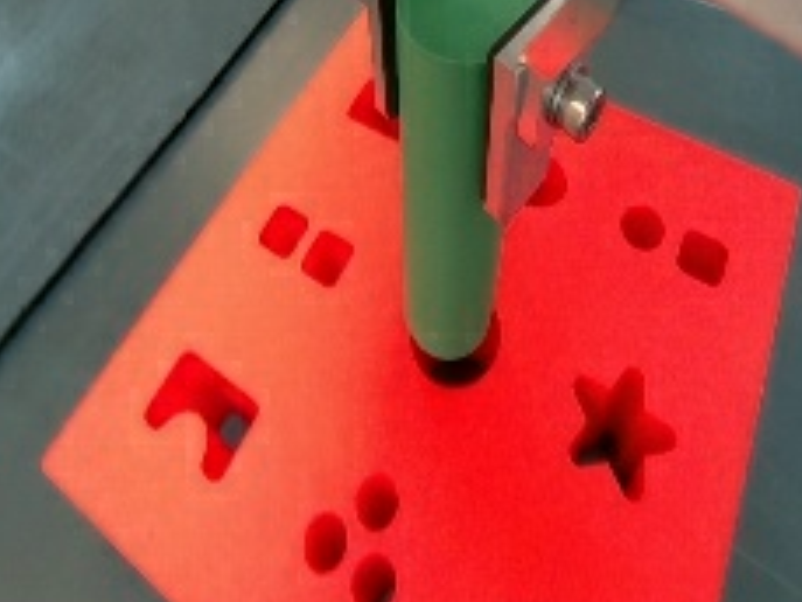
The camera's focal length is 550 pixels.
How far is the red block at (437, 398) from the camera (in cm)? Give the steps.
True span ~ 23.1 cm
Edges: (151, 306), (740, 497)
Apparent span = sqrt((740 - 151)**2 + (497 - 306)**2) = 619 px
Distance from the camera = focal length * true span / apparent span = 550 * 23.1 / 619 = 20.5 cm
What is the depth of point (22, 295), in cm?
28.5
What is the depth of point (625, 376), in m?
0.203
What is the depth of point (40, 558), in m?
0.235
